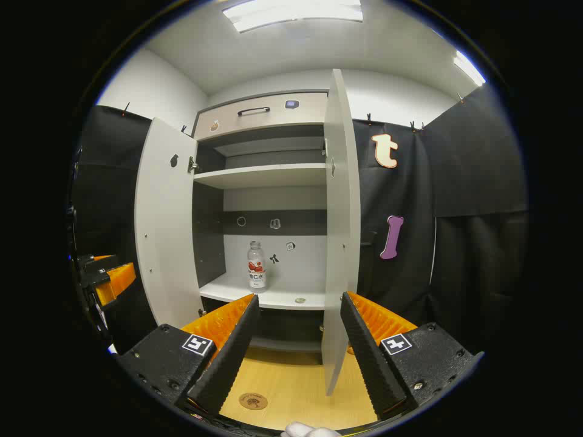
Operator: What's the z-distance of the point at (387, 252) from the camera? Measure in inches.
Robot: 39 in
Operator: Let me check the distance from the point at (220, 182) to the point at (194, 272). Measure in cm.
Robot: 39 cm
